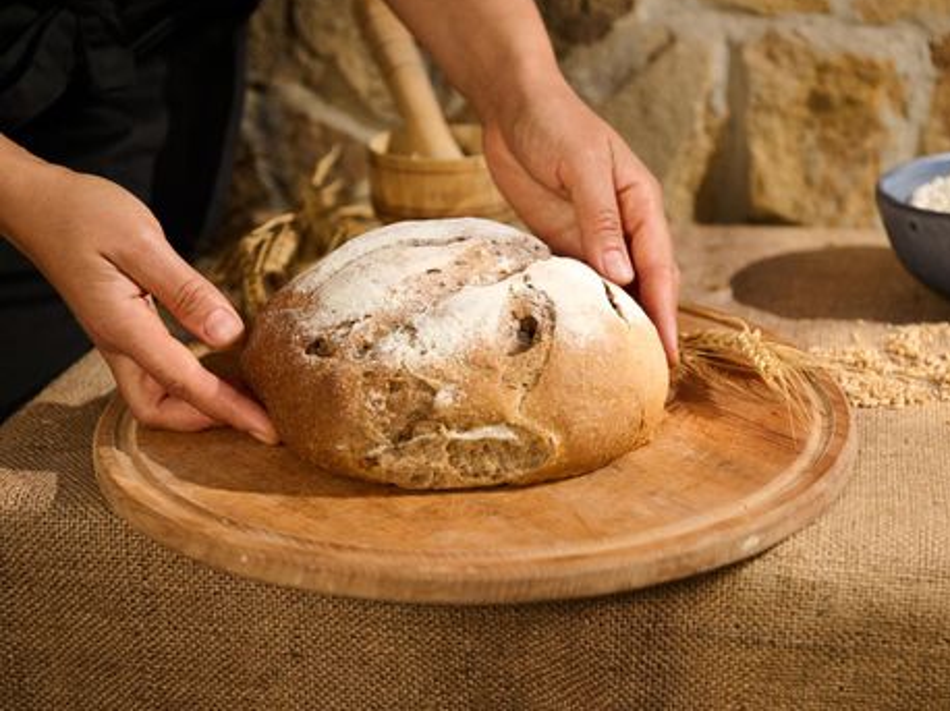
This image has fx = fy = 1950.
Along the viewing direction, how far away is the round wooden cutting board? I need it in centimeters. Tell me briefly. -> The depth is 99.5 cm.
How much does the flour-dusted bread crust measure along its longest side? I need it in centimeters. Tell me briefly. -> It's about 22.5 cm long.
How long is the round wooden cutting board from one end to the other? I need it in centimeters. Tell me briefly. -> Approximately 36.9 cm.
